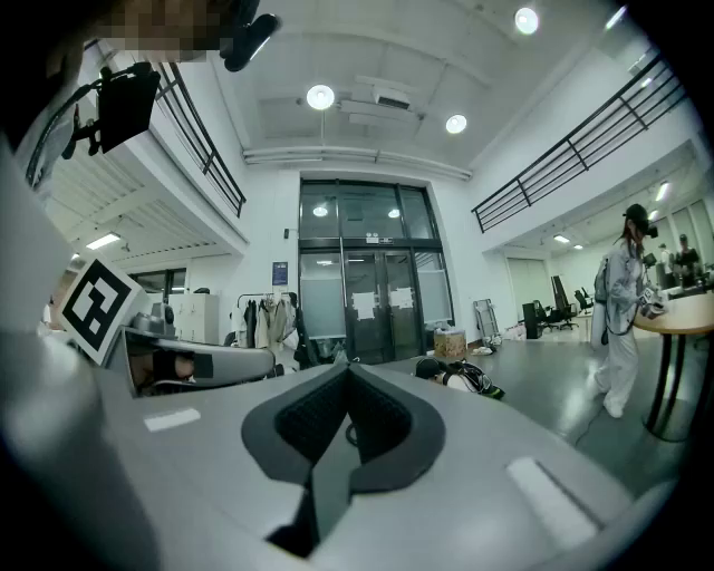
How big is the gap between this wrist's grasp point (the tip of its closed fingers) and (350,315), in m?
3.25

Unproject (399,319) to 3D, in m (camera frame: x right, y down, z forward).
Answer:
(0.945, 0.846, 3.410)

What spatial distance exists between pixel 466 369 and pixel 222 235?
343.3cm

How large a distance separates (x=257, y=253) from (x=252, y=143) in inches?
108.73

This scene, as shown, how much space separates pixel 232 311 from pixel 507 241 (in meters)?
5.68

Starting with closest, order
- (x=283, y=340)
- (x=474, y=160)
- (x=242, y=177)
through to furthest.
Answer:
(x=283, y=340) → (x=242, y=177) → (x=474, y=160)

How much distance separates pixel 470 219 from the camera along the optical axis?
12.868 ft

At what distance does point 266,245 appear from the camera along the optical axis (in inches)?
118.15

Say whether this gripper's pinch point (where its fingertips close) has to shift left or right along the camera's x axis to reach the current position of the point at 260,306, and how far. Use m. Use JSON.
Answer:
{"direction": "left", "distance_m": 1.483}

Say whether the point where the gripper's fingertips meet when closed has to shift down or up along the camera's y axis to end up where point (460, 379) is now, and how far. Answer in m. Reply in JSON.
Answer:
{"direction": "down", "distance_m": 0.718}

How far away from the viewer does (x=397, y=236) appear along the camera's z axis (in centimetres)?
386.9

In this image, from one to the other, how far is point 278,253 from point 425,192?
4.17 meters

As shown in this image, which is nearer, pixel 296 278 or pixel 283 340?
pixel 283 340

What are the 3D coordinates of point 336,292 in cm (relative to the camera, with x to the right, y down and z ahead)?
(-36.9, 27.5, 336.7)

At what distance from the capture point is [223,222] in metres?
2.18

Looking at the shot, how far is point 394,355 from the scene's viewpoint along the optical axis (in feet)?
10.63

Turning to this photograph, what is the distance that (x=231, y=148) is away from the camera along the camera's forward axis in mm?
2320

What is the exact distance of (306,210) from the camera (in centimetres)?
363.8

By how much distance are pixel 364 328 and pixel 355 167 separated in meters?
3.72

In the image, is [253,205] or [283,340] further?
[253,205]

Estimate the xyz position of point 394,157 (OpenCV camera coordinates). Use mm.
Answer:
(965, -2954, 3538)

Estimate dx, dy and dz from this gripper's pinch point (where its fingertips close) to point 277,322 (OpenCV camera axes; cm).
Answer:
(-117.6, 61.7, 229.9)

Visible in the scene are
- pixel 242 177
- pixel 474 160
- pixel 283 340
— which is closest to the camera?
pixel 283 340

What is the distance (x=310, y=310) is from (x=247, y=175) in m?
3.44

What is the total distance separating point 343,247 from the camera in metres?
3.49

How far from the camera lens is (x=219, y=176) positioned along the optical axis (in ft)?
7.01
